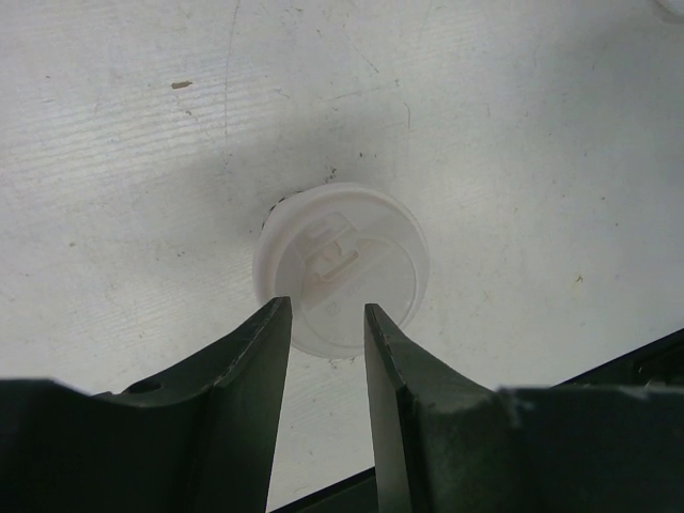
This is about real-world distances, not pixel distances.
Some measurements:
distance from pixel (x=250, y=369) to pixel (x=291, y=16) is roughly 26cm
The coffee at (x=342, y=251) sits 19cm from the camera.
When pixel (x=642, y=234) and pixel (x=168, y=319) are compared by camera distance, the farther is pixel (x=642, y=234).
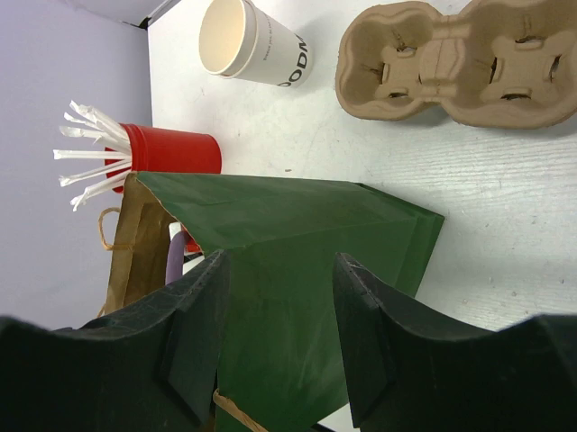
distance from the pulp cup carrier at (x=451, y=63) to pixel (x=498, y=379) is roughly 31cm
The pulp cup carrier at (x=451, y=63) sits 29cm from the camera.
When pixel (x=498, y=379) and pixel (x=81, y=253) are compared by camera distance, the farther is pixel (x=81, y=253).
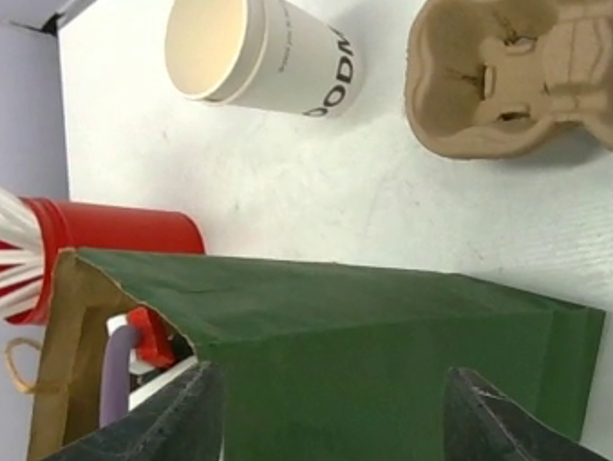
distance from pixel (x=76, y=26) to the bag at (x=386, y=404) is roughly 74cm
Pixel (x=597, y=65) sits 36cm from the camera.
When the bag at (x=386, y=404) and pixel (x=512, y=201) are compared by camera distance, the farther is pixel (x=512, y=201).
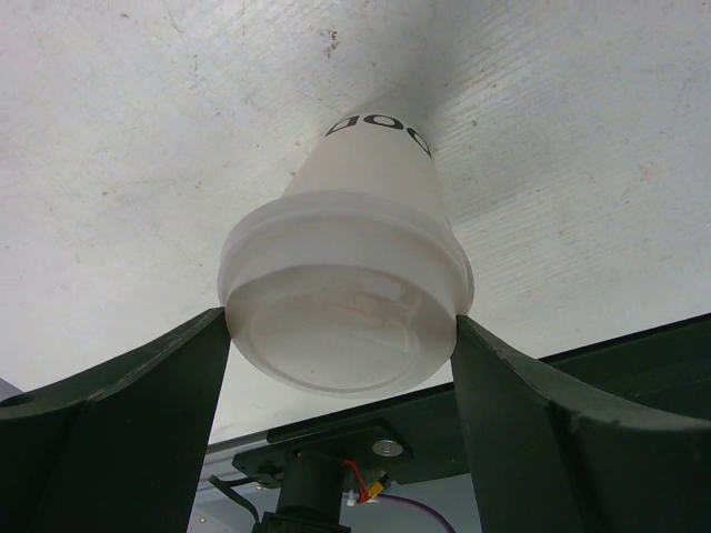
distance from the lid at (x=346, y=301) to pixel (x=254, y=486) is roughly 48cm
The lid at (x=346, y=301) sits 13cm from the camera.
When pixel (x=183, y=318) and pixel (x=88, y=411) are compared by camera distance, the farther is pixel (x=183, y=318).
